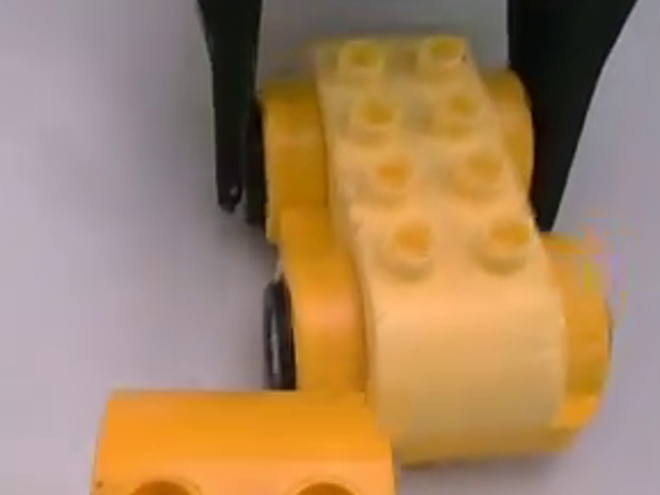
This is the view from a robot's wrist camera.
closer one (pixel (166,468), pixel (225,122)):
pixel (166,468)
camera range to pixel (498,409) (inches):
6.0
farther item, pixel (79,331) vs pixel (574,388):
pixel (79,331)
